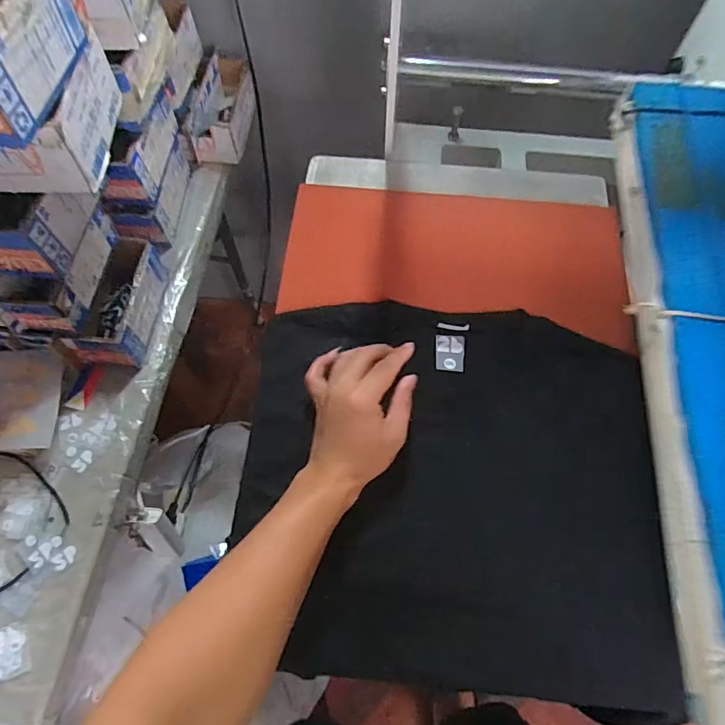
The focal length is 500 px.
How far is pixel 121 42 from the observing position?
56.1 cm

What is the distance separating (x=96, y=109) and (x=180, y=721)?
535 mm

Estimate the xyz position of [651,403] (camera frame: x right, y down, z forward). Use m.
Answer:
(0.249, 0.035, 0.429)

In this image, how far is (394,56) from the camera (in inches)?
23.21

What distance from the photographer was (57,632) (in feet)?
1.774

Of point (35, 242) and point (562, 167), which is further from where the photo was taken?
point (562, 167)

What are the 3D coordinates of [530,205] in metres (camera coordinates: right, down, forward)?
(0.209, -0.195, 0.617)

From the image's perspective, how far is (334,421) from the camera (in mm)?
433

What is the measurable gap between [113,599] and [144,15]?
2.709ft

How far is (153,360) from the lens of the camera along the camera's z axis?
688mm

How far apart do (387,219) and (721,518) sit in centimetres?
44.5

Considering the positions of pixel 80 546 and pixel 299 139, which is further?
pixel 299 139

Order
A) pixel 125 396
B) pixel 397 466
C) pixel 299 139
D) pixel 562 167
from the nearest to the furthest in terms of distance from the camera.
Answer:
pixel 397 466 < pixel 125 396 < pixel 562 167 < pixel 299 139

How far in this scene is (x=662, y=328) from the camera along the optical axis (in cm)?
42.5

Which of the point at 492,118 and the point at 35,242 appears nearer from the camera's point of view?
the point at 35,242

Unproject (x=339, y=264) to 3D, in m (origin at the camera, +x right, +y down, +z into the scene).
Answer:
(-0.027, -0.115, 0.583)

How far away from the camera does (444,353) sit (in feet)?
1.736

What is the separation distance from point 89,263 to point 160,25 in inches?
12.62

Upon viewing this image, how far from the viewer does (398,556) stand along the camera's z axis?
1.546 ft

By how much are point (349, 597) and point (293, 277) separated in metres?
0.342

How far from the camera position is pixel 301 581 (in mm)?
377

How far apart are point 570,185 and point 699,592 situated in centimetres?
50.9

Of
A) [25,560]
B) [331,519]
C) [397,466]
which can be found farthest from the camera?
[25,560]
